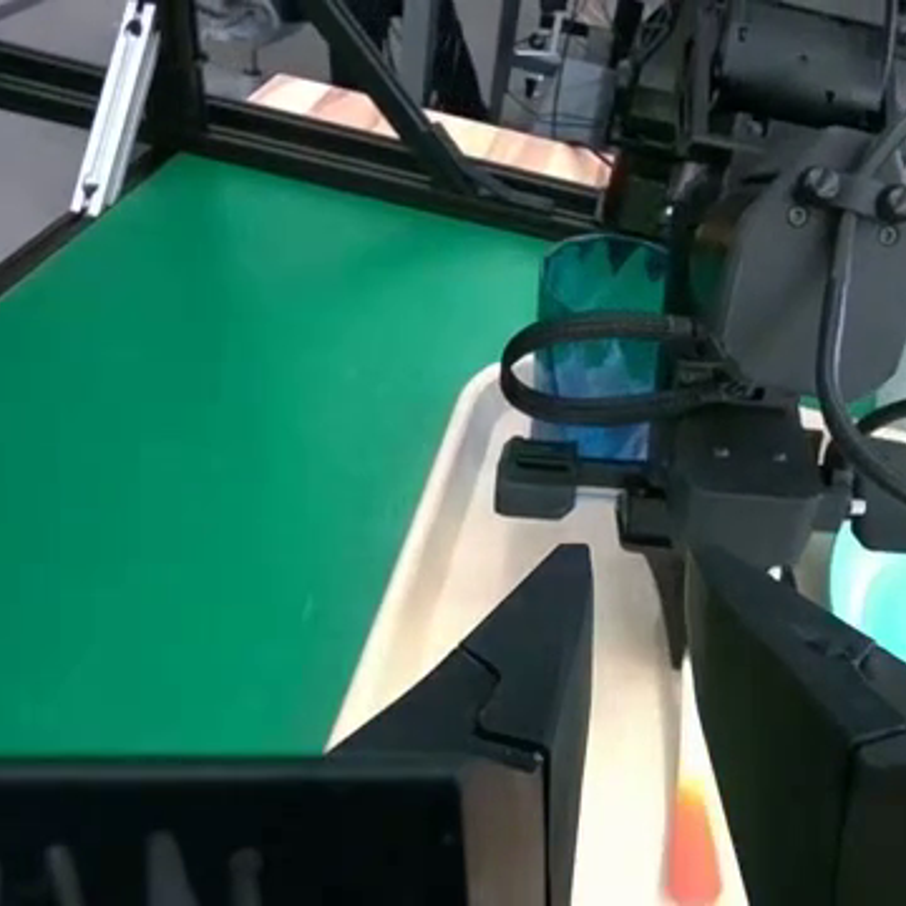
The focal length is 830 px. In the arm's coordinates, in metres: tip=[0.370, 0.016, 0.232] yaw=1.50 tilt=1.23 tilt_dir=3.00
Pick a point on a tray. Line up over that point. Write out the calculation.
Tray: pixel (469, 554)
Going straight down, the gripper lands: below the picture
Gap right in the picture ≈ -0.024 m
Gap up in the picture ≈ 0.207 m
Picture right, in the arm's axes = (cos(yaw), sin(yaw)) = (cos(1.50), sin(1.50)) = (0.071, 0.997)
Picture up, in the arm's axes = (-sin(yaw), cos(yaw)) = (-0.997, 0.071)
Move = gap right × picture right + gap up × picture up = -0.024 × (0.071, 0.997) + 0.207 × (-0.997, 0.071) = (-0.208, -0.009) m
Goal = tip + move = (0.370, 0.016) + (-0.208, -0.009) = (0.162, 0.007) m
Distance to move = √((-0.208)² + (-0.009)²) = 0.208 m
Lined up to begin with (within 0.02 m)? 0.208 ≥ 0.02, so no
